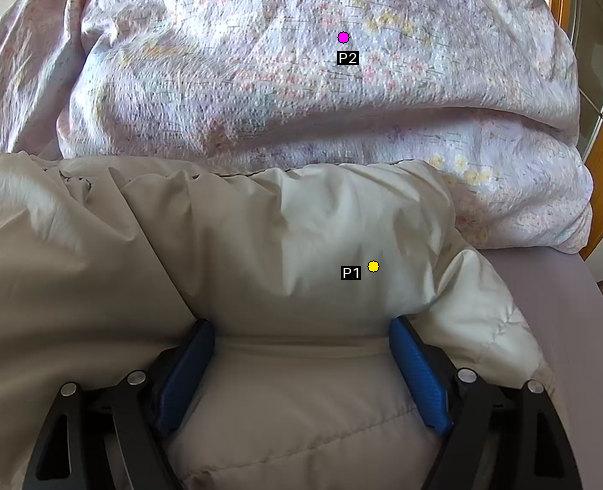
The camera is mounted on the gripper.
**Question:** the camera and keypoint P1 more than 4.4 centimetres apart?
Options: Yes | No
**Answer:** Yes

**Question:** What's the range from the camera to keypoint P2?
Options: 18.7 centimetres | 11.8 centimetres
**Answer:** 11.8 centimetres

